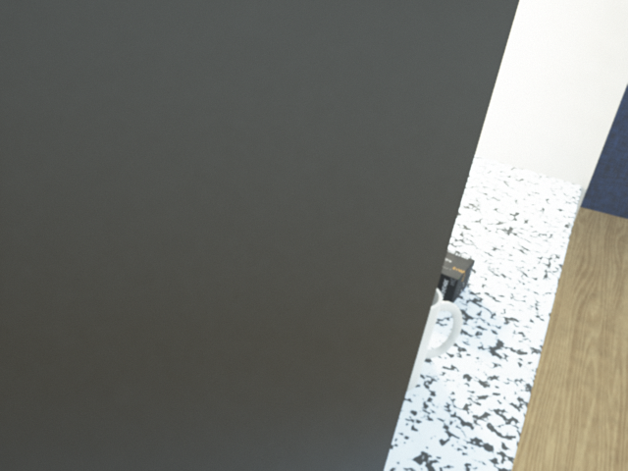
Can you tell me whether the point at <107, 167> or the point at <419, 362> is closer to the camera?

The point at <107, 167>

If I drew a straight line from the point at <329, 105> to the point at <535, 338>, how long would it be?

0.623 meters

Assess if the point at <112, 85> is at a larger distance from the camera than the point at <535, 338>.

Nope

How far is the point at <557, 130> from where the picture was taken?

1.334 meters

